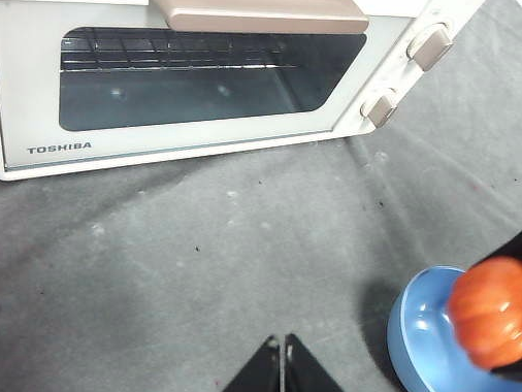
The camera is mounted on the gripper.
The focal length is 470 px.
How much should the claw move across and up or down to aim at the bowl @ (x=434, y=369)?
1: 138mm to the left and 195mm down
2: 138mm to the right and 195mm down
3: 138mm to the right and 195mm up
4: 138mm to the left and 195mm up
2
How much reach is still needed along the approach axis to get level with the bowl?
1: 979mm
2: 502mm
3: 257mm
3
how far to the pumpkin from the fingertips
1: 232mm
2: 85mm
3: 140mm
1
